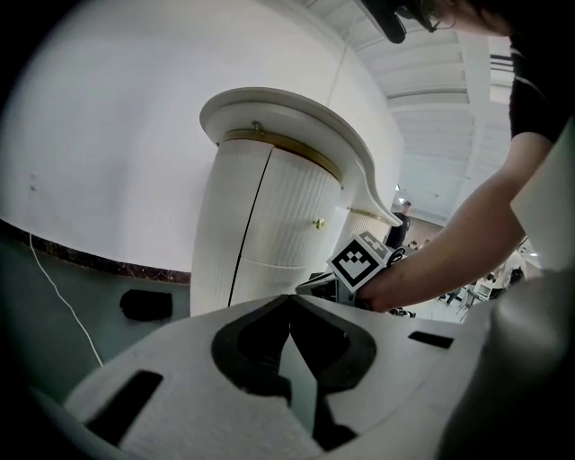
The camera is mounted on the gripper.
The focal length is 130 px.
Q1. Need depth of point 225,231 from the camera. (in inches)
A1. 10.7 inches.

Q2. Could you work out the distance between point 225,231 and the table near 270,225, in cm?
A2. 10.0 centimeters.

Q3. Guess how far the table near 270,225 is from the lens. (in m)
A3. 0.264 meters.

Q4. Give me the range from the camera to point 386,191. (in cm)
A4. 176.4 centimeters.

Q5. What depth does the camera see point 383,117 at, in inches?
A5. 48.8 inches.

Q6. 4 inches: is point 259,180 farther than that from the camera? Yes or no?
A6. Yes.

